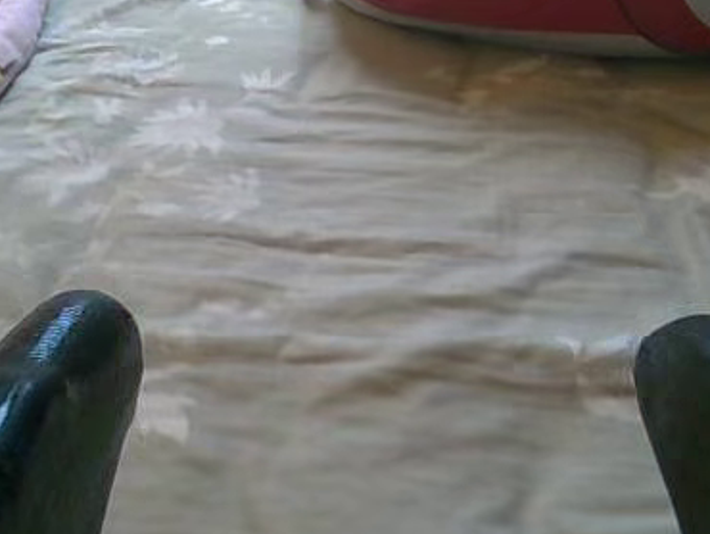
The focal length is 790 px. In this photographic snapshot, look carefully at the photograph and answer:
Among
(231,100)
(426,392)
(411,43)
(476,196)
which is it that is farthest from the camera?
(411,43)

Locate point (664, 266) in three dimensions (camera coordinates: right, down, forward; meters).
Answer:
(0.211, 0.000, 0.531)

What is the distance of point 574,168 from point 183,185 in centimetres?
30.7

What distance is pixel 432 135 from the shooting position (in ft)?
2.125

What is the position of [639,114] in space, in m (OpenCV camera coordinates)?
(0.249, -0.134, 0.690)

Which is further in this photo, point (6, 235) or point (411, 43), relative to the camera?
point (411, 43)

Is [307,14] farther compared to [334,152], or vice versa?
[307,14]

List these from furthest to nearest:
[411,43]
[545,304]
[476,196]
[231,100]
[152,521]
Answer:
[411,43]
[231,100]
[476,196]
[545,304]
[152,521]

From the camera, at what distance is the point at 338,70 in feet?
2.385

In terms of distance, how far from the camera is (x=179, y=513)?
1.188 feet

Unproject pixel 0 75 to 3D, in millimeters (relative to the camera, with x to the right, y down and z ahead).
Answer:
(-303, -163, 655)

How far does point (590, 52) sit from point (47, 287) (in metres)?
0.543

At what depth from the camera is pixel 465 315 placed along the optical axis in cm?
48.1

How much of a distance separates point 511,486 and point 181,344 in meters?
0.202

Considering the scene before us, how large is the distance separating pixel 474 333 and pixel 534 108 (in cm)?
29.9

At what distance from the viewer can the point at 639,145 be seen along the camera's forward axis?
0.653 metres

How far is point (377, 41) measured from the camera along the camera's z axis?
77.4 centimetres

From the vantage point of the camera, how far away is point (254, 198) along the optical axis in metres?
0.565

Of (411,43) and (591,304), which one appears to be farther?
(411,43)

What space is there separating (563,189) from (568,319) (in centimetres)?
15.0

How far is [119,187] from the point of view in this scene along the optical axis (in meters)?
0.567

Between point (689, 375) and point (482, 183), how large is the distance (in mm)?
516

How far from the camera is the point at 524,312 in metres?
0.487
